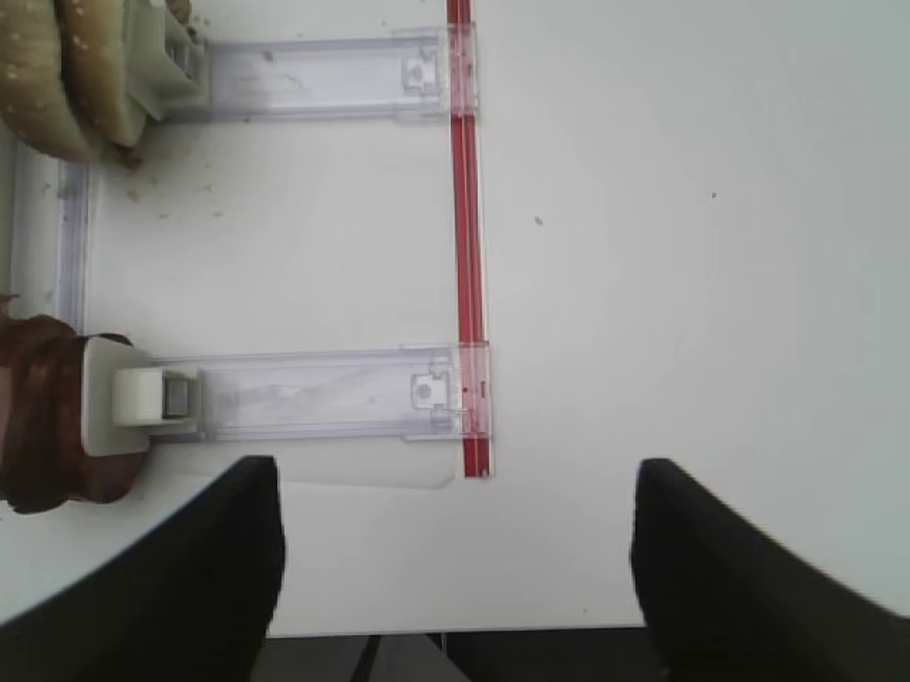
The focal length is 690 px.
what's the in-plane offset to the red strip near (464, 226) from the tool tip's line
=> Right: 0.4 cm, up: 0.3 cm
How far are the tips of the gripper jaws from the patties near (44, 414)?
=> Around 17.1 cm
How far forward along the gripper's axis does the red strip near (464, 226) sit relative to the gripper's fingertips?
=> Around 18.8 cm
